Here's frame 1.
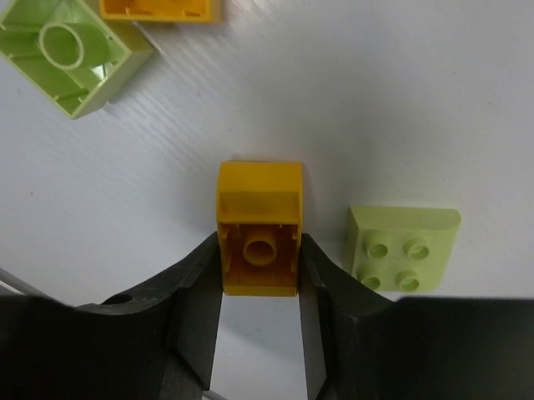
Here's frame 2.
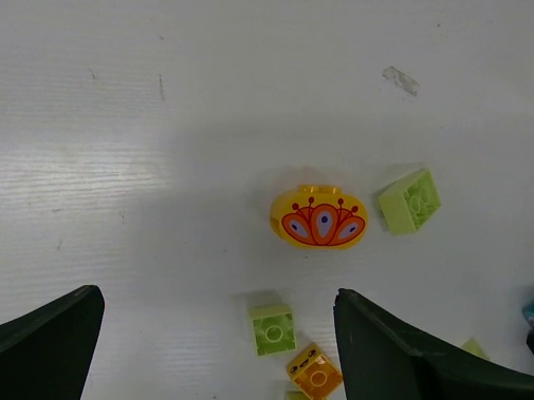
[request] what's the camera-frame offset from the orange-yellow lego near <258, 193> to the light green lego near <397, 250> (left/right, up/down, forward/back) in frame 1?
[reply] Right by 5.5 cm / down by 2.2 cm / forward by 1.1 cm
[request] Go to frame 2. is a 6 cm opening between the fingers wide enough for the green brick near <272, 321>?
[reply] Yes
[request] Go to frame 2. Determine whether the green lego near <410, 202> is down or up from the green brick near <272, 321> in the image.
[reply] Up
